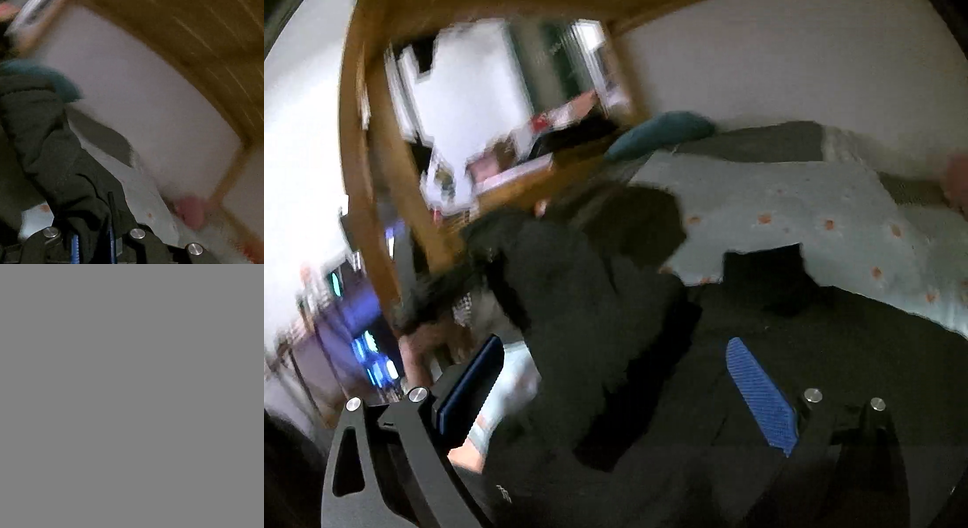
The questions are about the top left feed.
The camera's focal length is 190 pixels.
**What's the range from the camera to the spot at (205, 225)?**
105.0 cm

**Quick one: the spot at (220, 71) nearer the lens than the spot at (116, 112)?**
Yes

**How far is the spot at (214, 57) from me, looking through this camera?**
90.3 cm

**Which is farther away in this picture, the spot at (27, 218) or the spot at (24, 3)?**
The spot at (24, 3)

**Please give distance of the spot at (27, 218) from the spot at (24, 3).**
145.6 cm

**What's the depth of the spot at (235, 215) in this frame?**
124.7 cm

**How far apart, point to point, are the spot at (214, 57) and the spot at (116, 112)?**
71.2 cm

